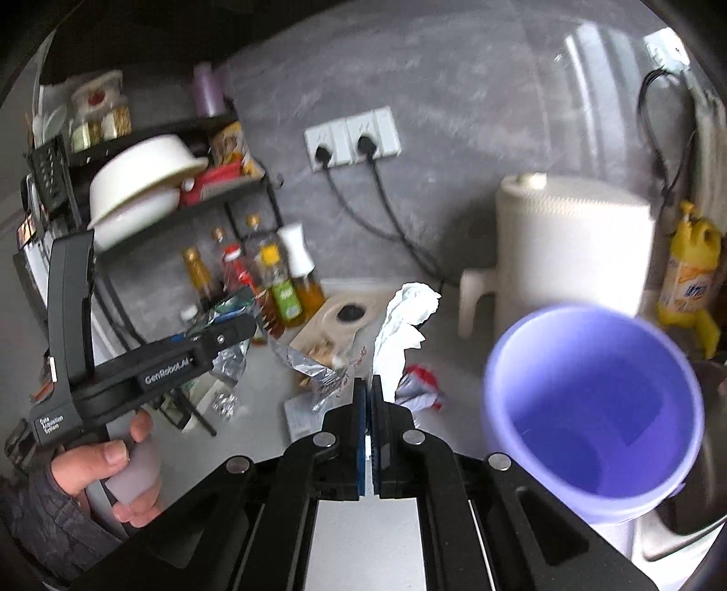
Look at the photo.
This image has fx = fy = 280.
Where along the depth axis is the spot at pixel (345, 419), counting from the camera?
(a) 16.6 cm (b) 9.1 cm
b
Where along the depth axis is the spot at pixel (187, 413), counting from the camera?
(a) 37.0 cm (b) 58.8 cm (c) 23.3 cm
a
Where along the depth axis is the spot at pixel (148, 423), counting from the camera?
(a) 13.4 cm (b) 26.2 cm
a
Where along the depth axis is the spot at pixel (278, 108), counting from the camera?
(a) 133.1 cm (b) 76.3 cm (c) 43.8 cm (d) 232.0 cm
c
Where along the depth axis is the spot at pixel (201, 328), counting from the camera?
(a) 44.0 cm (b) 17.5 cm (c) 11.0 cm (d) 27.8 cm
b
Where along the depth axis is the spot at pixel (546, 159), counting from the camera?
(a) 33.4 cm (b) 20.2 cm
a
